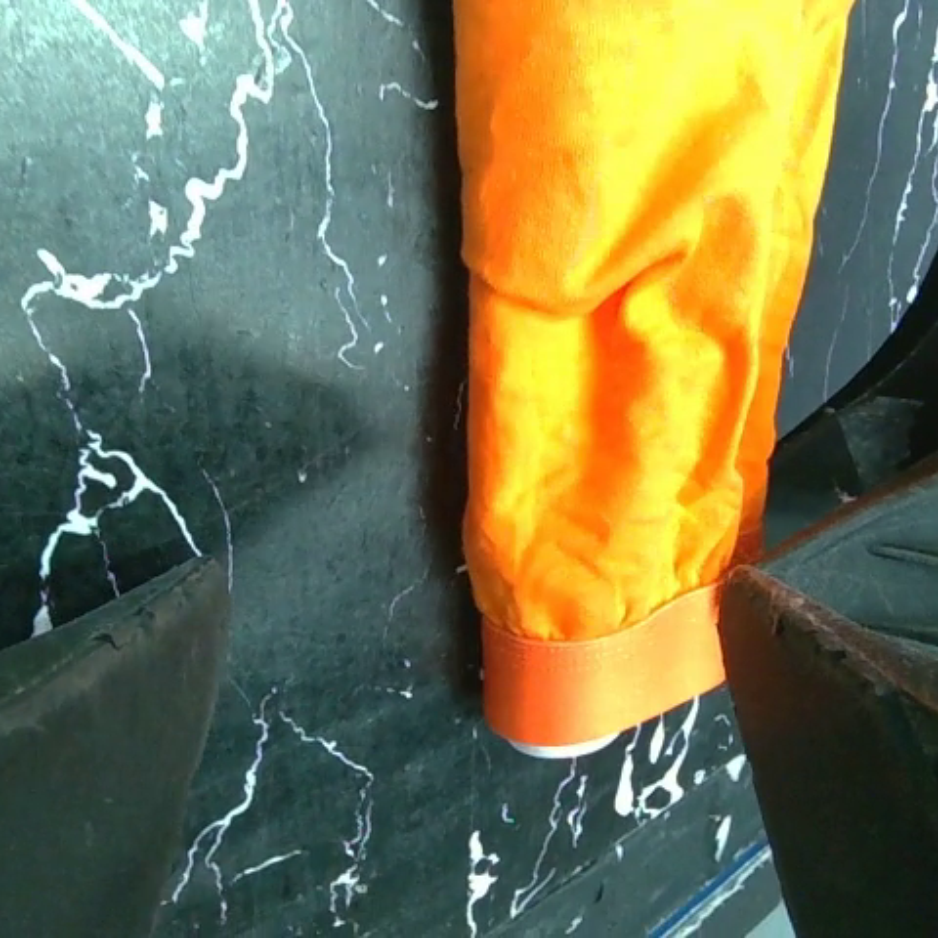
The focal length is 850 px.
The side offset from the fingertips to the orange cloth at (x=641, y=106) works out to 0.03 meters to the right.
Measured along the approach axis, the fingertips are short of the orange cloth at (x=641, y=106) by 0.07 meters.
